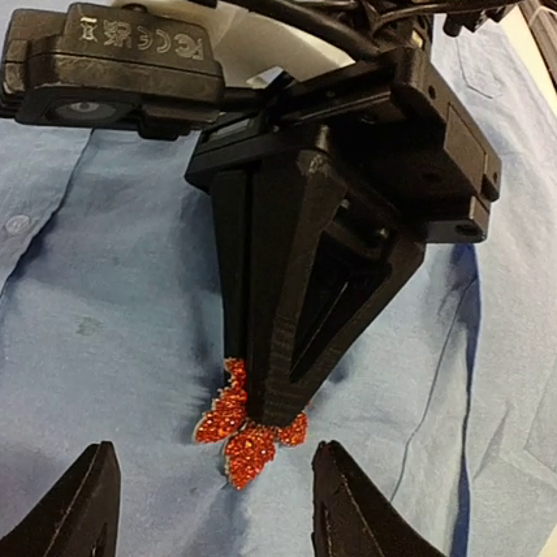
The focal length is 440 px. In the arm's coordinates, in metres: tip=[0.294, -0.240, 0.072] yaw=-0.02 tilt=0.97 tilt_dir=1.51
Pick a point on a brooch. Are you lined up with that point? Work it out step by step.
Brooch: pixel (250, 435)
Where the gripper would land, going straight down: (205, 468)
Gap right in the picture: about 0.014 m
Gap up in the picture: about 0.010 m
Picture right, in the arm's axes = (cos(yaw), sin(yaw)) = (cos(-0.02), sin(-0.02)) = (1.000, -0.020)
Picture up, in the arm's axes = (-sin(yaw), cos(yaw)) = (0.020, 1.000)
Move = gap right * picture right + gap up * picture up = 0.014 * (1.000, -0.020) + 0.010 * (0.020, 1.000) = (0.014, 0.010) m
Goal = tip + move = (0.294, -0.240) + (0.014, 0.010) = (0.308, -0.230) m
Length of the move = sqrt(0.014^2 + 0.010^2) = 0.017 m
Lined up (within 0.02 m)? 0.017 < 0.02, so yes
